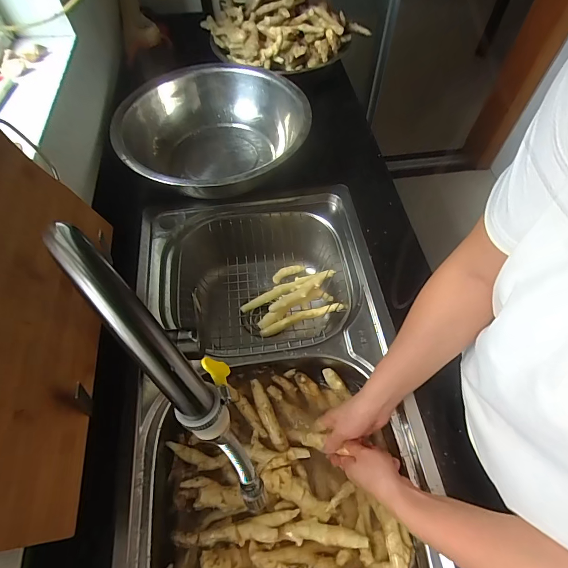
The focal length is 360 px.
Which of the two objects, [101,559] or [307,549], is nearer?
[307,549]

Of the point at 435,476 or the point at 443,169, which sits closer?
the point at 435,476

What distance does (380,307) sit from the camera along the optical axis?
0.59 metres

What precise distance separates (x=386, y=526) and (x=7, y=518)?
43.0 cm

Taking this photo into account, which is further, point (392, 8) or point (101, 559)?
point (392, 8)

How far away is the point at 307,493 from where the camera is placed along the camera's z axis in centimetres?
49.7

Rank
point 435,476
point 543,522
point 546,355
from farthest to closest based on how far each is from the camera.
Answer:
point 435,476 > point 543,522 > point 546,355

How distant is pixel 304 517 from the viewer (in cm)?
48.6

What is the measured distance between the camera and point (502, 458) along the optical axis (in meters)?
0.36

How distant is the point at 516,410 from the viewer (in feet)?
1.06

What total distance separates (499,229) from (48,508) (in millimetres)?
502

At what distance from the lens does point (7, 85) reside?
54.5 cm

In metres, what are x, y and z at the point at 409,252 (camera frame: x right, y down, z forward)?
(0.221, -0.056, 0.630)

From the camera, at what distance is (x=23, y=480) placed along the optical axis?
331 mm

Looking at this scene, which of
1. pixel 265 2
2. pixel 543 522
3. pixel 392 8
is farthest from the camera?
pixel 392 8

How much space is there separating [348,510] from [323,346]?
228 mm

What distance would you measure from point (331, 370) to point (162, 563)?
0.34 meters

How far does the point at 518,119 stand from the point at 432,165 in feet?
1.34

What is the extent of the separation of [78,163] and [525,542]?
3.260 feet

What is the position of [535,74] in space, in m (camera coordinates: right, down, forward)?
(1.104, -0.923, 1.582)

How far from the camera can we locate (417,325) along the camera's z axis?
42.5 centimetres

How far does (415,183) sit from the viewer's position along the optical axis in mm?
1868

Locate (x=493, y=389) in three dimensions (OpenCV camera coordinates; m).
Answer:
(0.207, 0.104, 0.355)
